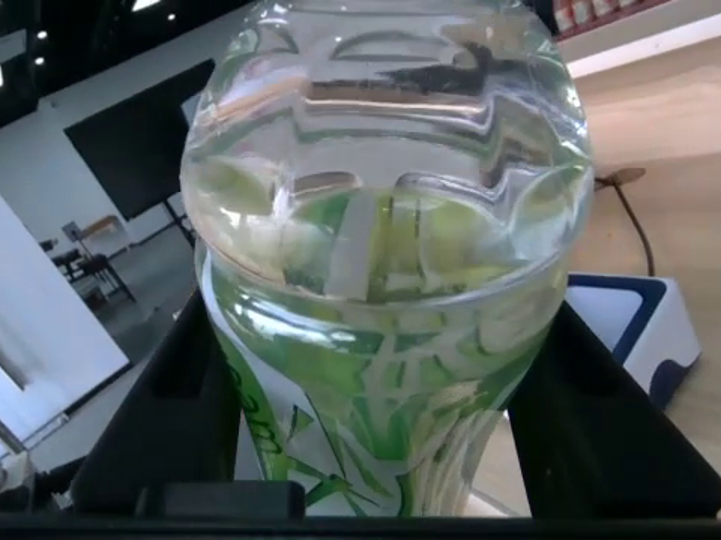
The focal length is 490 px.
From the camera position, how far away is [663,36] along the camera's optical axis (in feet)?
1.614

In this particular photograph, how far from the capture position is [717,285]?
1.387 feet

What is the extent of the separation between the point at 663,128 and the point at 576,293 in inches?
15.04

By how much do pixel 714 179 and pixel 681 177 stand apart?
3.9 cm

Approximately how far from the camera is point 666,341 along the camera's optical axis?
0.341 meters

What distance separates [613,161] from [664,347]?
44.5 centimetres

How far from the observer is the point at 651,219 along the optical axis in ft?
1.811

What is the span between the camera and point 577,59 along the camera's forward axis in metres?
0.565

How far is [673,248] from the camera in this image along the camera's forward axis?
0.492 m

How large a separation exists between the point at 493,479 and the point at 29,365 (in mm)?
3309

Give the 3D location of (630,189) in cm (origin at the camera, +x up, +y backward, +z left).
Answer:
(9.9, -62.7, -33.0)

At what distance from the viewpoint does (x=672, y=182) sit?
0.593 meters

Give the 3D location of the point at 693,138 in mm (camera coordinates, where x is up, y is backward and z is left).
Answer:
(159, -617, -399)

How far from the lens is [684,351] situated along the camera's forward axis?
0.358 metres

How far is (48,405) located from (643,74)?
11.284 feet

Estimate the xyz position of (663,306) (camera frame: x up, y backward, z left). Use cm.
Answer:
(-2.4, -33.7, -19.8)

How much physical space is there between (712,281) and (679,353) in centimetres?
11.8

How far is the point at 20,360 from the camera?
2852 mm
